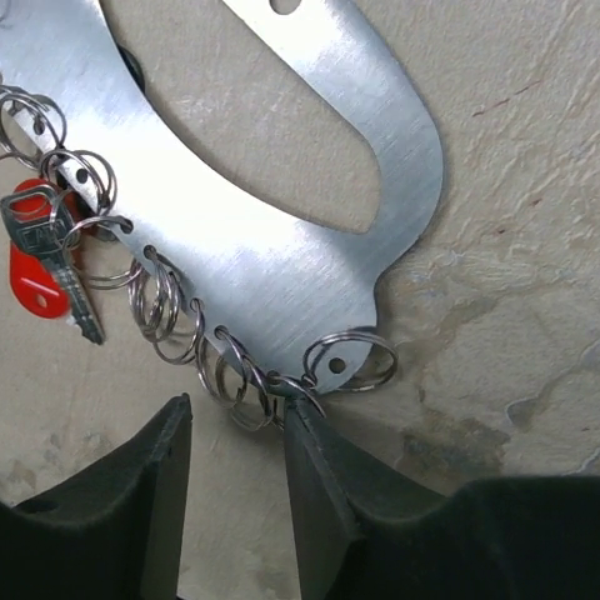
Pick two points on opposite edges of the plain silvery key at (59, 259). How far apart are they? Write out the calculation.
Actual size ≈ 5.3 cm
Endpoints: (18, 187), (104, 339)
Size in pixels = √((104 - 18)² + (339 - 187)²) = 175 px
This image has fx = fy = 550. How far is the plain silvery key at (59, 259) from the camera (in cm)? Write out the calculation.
Distance = focal length × actual size / size in pixels = 550 × 5.3 / 175 = 16.7 cm
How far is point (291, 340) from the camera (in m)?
0.145
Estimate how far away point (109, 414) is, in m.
0.184
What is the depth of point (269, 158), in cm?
13.8
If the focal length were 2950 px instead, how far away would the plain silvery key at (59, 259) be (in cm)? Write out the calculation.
Distance = focal length × actual size / size in pixels = 2950 × 5.3 / 175 = 89.3 cm
